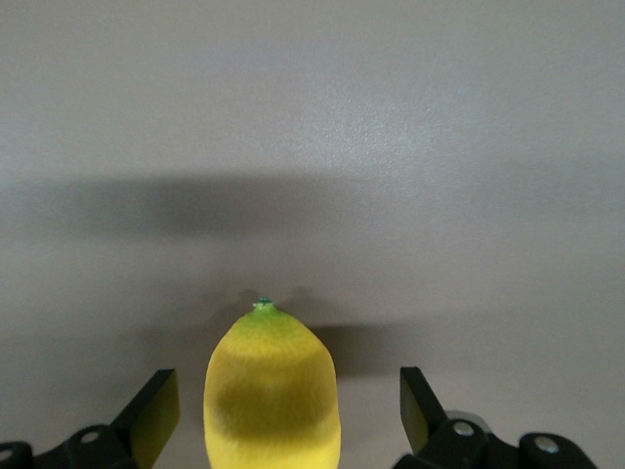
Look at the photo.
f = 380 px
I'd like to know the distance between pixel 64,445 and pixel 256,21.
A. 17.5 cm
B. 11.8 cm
A. 17.5 cm
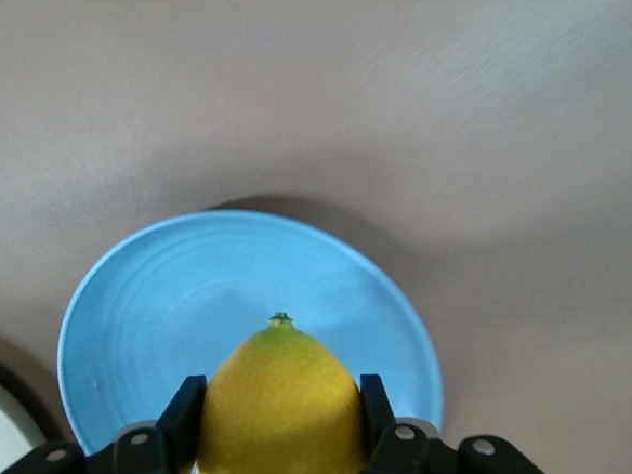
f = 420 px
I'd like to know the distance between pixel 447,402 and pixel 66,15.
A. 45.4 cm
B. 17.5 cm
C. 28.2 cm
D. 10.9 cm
C. 28.2 cm
